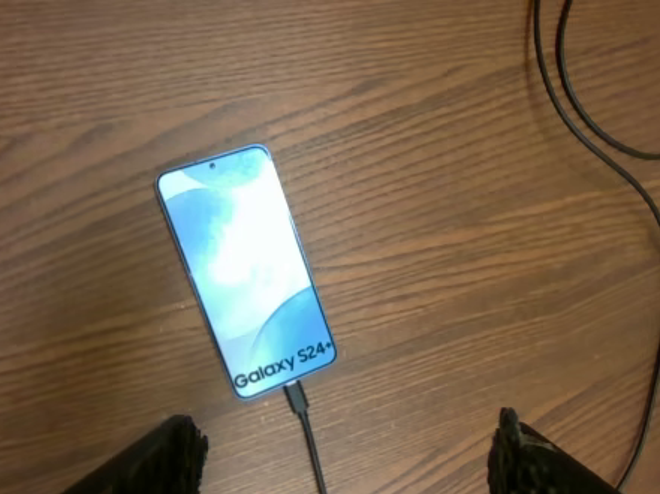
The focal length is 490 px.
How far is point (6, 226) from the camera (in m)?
0.285
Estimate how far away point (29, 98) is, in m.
0.286
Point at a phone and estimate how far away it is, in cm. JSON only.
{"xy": [220, 193], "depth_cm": 31.3}
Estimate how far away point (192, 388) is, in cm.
32.1
